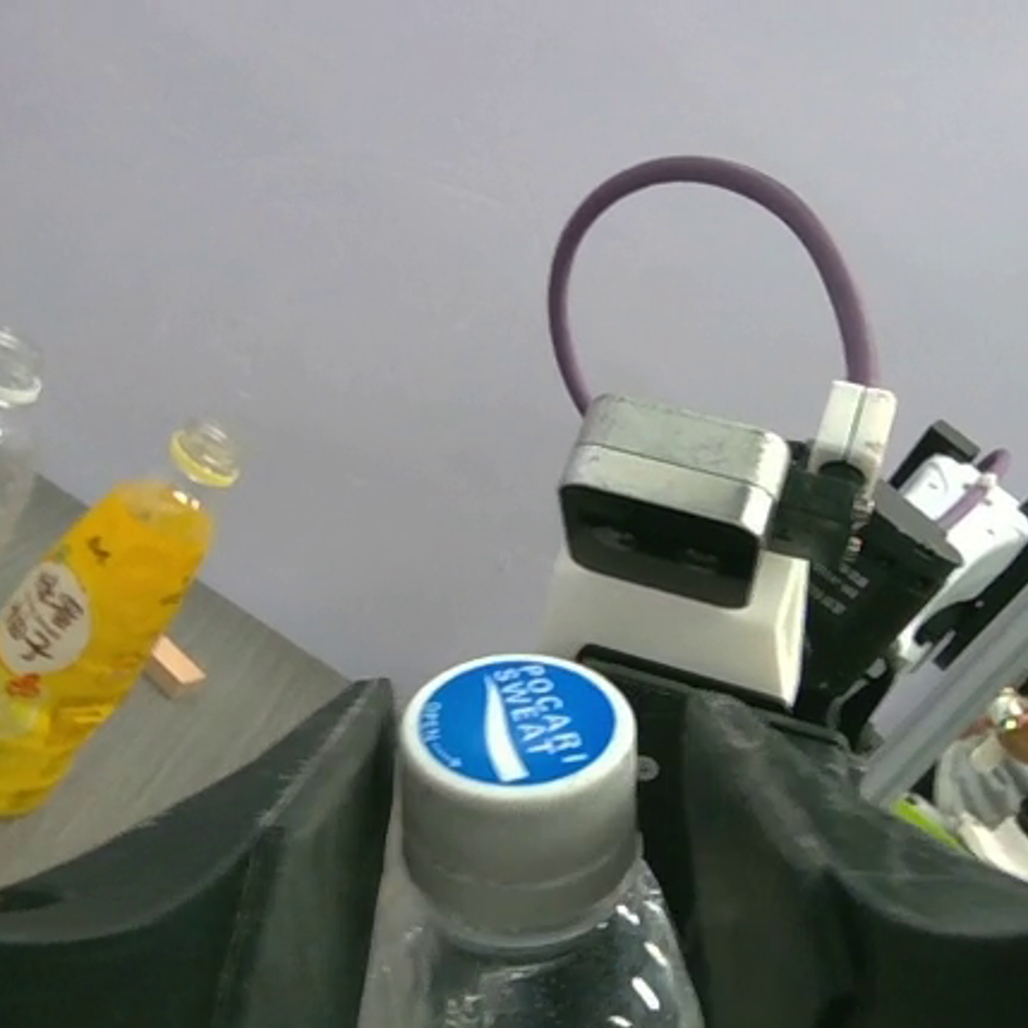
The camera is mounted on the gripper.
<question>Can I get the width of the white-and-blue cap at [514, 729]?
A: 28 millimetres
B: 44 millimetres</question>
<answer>A</answer>
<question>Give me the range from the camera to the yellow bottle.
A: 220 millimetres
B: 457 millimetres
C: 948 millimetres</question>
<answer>B</answer>
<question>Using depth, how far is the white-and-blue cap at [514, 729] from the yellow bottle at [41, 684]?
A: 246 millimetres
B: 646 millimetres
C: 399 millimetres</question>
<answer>C</answer>
